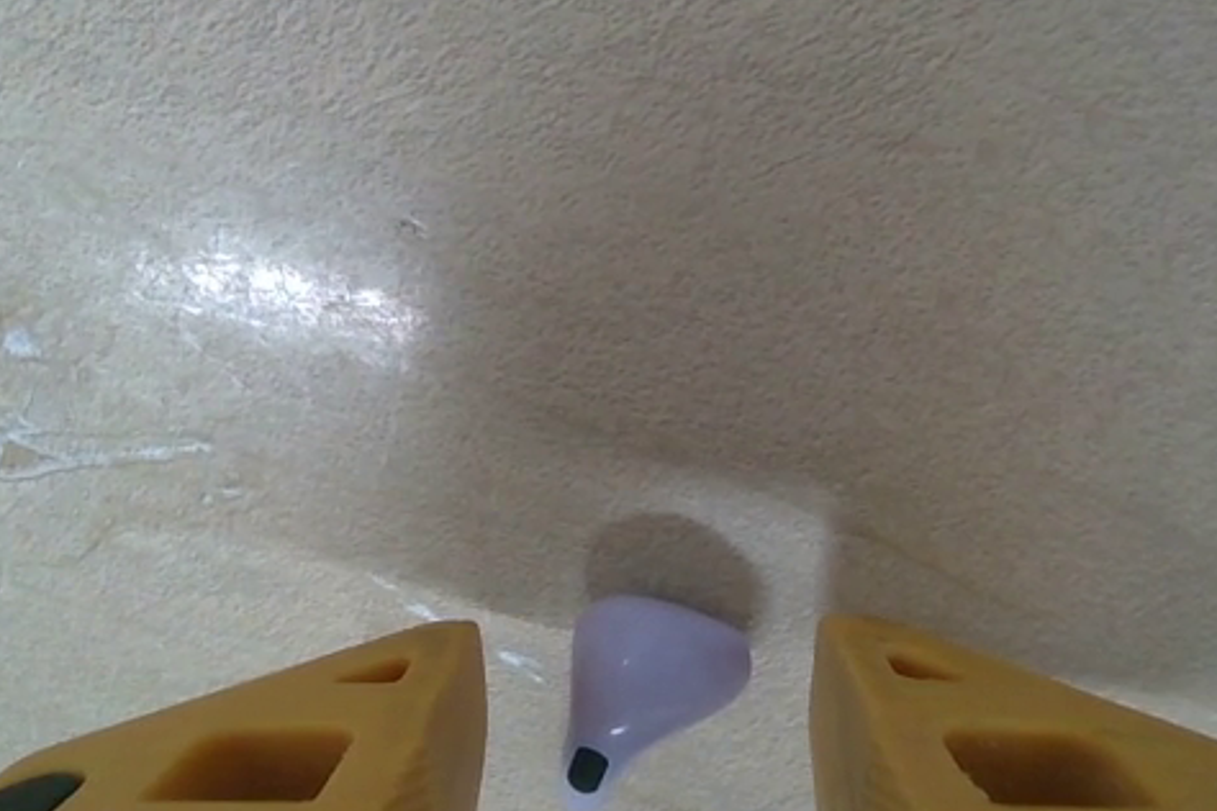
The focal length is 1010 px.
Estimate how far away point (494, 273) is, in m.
0.09
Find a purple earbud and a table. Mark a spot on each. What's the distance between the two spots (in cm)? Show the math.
Purple earbud: pixel (655, 673), depth ≈ 9.1 cm
Table: pixel (907, 73), depth ≈ 7.3 cm
Offset in the image plane ≈ 5.3 cm
Depth offset = 9.1 − 7.3 = 1.8 cm
Straight-line distance = √(offset in the image plane² + depth offset²) = √(5.3² + 1.8²) = 5.6 cm
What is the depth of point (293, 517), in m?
0.10
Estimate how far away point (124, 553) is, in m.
0.11
